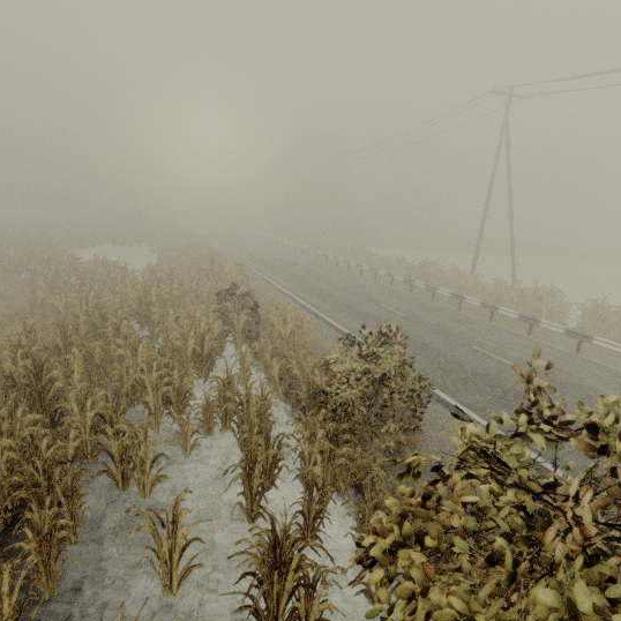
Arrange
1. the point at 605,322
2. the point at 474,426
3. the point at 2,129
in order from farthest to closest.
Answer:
the point at 2,129 > the point at 605,322 > the point at 474,426

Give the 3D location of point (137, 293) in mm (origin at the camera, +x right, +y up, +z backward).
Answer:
(-7075, 672, -14800)

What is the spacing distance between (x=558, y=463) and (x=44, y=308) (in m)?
17.5

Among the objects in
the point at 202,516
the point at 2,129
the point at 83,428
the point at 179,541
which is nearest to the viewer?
the point at 179,541

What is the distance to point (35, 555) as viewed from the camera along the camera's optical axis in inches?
172

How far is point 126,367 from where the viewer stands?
9.34 metres

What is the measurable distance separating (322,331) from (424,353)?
4200 millimetres

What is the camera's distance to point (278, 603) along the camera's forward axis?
173 inches

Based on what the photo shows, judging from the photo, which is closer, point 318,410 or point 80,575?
point 80,575

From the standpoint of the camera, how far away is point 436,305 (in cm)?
2007

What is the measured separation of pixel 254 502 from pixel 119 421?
2832mm

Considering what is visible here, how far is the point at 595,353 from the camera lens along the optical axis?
14820mm

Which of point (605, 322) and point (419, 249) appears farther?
point (419, 249)

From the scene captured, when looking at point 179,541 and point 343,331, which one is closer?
point 179,541

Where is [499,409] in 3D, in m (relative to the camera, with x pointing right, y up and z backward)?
(4.83, -2.55, -9.68)

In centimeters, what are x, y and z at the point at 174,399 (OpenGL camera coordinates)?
(-316, -208, -837)

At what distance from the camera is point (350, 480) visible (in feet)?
23.3
